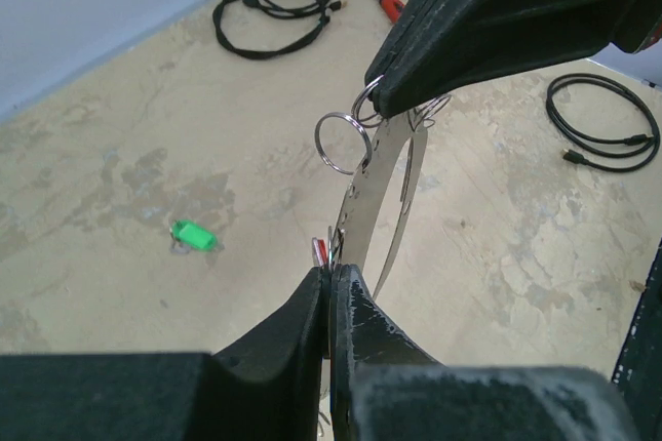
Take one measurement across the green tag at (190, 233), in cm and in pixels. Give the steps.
Actual size: about 5.0 cm
Edge pixels: (172, 224), (214, 246)
Apparent size = sqrt((214 - 172)^2 + (246 - 224)^2) = 47 px
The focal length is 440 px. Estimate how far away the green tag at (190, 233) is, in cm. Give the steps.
Depth = focal length * actual size / apparent size = 440 * 5.0 / 47 = 46.8 cm
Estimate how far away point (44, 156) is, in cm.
50.1
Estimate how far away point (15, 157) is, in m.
0.499
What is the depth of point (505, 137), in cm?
55.8
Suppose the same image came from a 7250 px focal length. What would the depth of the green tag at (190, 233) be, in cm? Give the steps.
Depth = focal length * actual size / apparent size = 7250 * 5.0 / 47 = 771.3 cm
